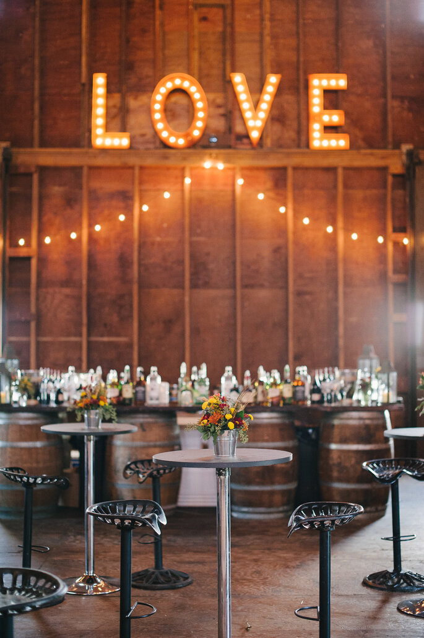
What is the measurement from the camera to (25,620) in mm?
3615

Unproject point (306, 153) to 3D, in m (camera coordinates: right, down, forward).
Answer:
(1.22, -2.13, 8.83)

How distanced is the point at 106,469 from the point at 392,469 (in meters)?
2.70

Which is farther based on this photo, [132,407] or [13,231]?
[13,231]

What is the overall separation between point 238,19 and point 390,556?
7083 mm

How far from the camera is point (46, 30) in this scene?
357 inches

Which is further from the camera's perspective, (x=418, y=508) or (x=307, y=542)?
(x=418, y=508)

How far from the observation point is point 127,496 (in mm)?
5848

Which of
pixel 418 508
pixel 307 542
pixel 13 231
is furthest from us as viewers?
pixel 13 231

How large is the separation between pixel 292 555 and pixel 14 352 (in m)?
4.91

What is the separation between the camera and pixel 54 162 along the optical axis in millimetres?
8789

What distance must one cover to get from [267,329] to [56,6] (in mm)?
5092

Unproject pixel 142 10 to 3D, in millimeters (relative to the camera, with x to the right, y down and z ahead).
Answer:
(-920, -4050, 9008)

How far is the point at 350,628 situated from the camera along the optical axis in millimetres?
3465

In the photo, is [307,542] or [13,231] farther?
[13,231]

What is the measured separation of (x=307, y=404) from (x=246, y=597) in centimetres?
242

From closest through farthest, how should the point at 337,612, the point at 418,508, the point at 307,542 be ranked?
the point at 337,612 < the point at 307,542 < the point at 418,508

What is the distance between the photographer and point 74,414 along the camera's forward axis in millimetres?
6473

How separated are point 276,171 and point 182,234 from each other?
147 centimetres

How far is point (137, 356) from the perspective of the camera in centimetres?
879

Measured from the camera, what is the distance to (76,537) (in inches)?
209

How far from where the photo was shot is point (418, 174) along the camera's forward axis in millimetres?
8781

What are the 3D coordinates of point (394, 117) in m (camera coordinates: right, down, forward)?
(2.43, -2.68, 9.10)
